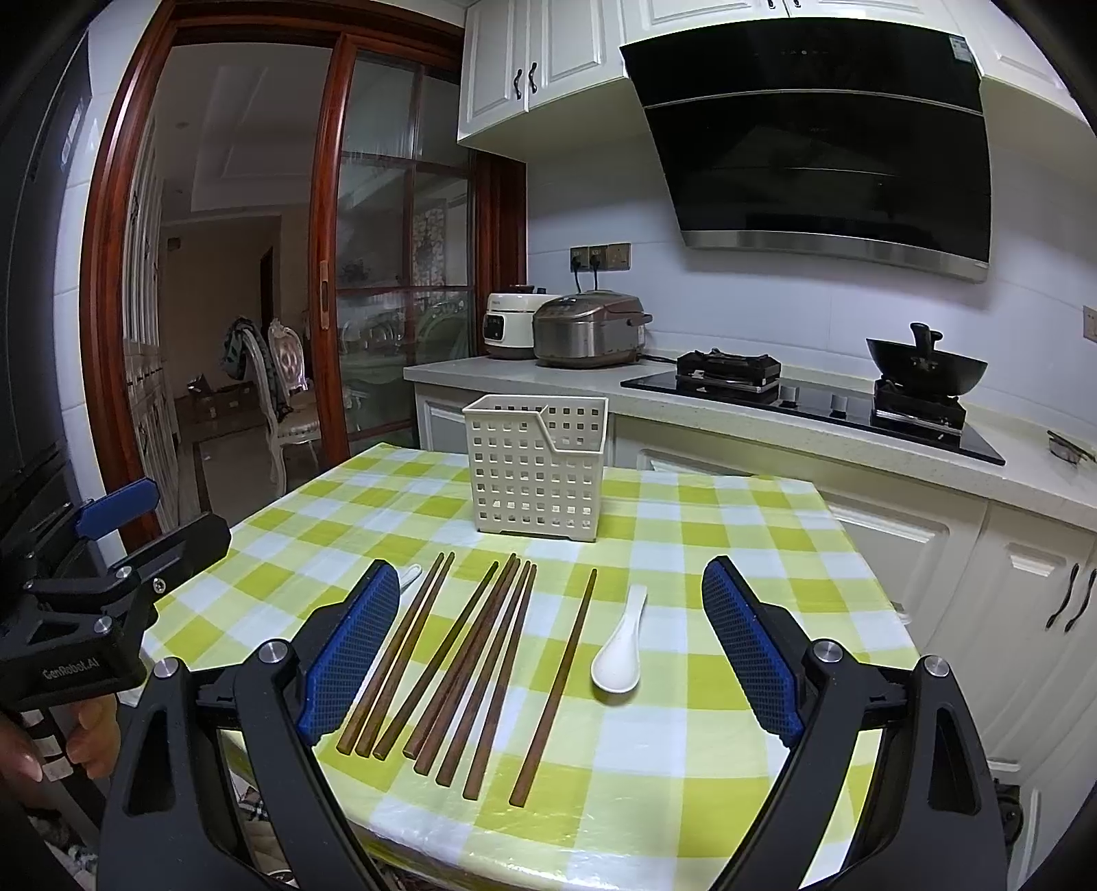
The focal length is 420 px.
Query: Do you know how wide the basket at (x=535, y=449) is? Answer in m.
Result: 0.145m
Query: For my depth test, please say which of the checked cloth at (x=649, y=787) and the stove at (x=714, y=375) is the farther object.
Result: The stove
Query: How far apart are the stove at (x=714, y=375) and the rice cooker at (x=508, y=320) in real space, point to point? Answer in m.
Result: 0.706m
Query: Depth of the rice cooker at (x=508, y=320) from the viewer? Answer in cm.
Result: 132.2cm
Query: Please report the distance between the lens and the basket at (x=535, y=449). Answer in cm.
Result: 44.3cm
